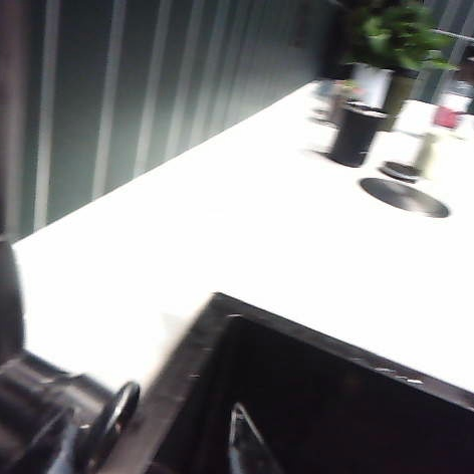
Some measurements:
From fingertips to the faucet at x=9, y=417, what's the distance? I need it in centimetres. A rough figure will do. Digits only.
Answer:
9
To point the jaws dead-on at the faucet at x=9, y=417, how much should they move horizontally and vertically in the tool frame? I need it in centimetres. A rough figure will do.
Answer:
left 6, then down 5
